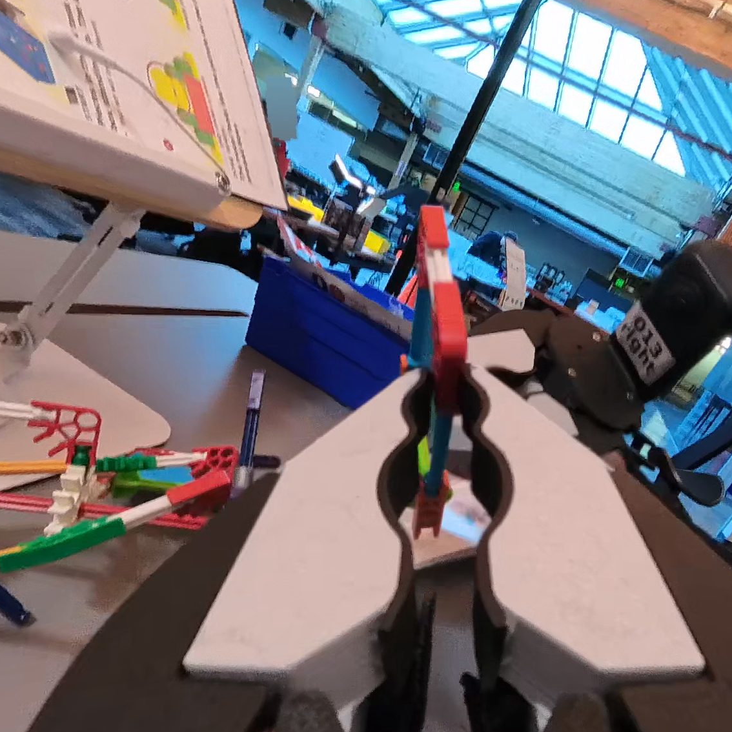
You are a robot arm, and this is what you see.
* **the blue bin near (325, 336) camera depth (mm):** 585
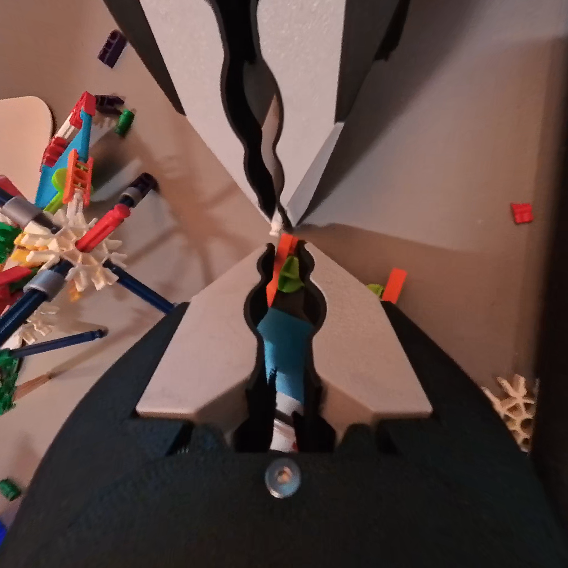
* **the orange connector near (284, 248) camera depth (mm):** 142
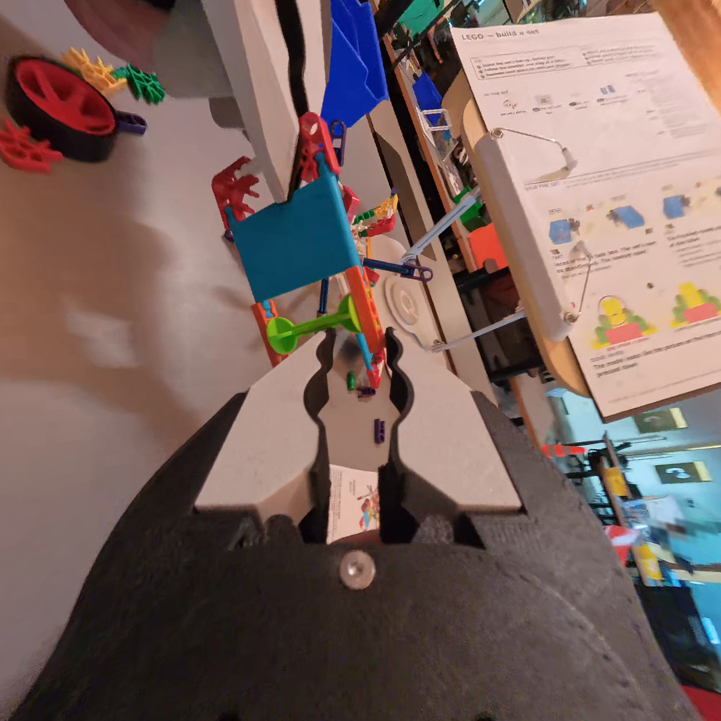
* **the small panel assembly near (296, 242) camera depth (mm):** 135
